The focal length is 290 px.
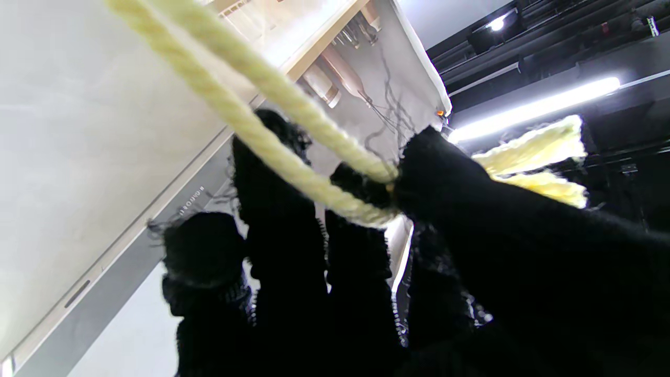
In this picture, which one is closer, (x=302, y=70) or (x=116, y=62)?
(x=116, y=62)

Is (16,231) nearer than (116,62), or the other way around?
(16,231)

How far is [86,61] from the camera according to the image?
1.257ft

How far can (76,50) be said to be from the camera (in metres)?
0.379

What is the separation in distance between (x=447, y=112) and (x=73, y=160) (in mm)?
1154

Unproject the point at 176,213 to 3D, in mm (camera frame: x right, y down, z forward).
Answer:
(-213, 27, 389)

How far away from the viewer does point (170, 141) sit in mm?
418

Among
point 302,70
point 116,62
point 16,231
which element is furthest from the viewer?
point 302,70

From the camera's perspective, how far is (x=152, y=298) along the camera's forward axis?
1.144 ft

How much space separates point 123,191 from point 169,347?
0.204m

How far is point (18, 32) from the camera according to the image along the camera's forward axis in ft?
1.132

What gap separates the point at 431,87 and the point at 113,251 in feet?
3.561

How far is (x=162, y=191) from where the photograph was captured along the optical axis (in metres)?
0.388

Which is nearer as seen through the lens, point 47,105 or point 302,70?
point 47,105

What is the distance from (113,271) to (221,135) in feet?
0.794

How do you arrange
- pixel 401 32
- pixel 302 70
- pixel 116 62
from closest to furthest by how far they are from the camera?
pixel 116 62, pixel 302 70, pixel 401 32

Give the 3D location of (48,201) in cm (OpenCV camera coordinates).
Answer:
(-32.0, 0.9, 31.8)

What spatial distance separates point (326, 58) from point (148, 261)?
1.906ft

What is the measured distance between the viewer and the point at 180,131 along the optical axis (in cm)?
43.3

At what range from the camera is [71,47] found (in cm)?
37.6

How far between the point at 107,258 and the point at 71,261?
1.28 inches

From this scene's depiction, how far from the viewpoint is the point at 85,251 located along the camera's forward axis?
12.80 inches

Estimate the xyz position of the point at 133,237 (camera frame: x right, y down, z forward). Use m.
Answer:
(-0.246, 0.055, 0.351)
